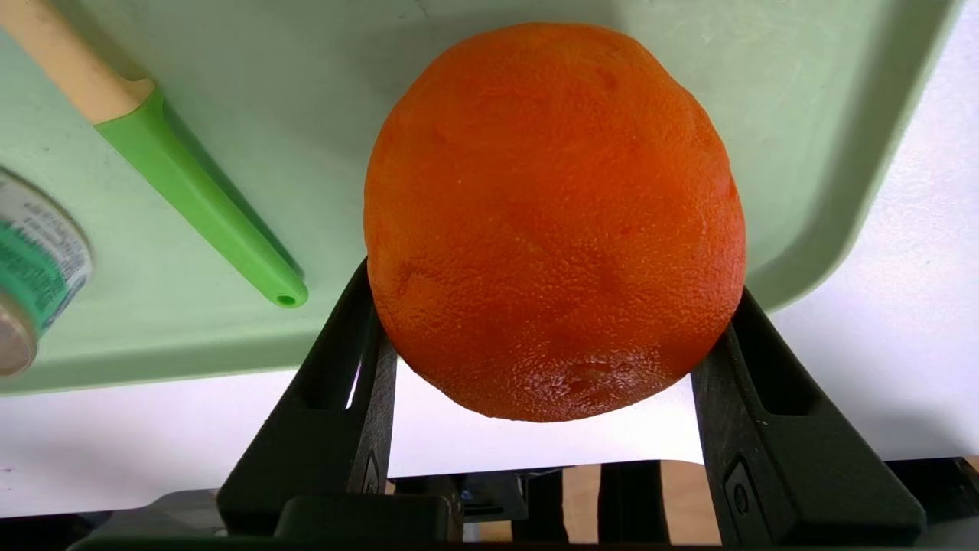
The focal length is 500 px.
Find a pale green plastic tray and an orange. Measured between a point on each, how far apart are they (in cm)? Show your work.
Pale green plastic tray: at (284, 75), depth ≈ 12.2 cm
Orange: at (555, 219), depth ≈ 7.7 cm
Offset across the image ≈ 7.4 cm
Depth offset = 12.2 − 7.7 = 4.5 cm
Total distance = √(offset across the image² + depth offset²) = √(7.4² + 4.5²) = 8.7 cm
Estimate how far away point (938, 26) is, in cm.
10.6
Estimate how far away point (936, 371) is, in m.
0.211
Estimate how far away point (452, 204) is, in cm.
7.8
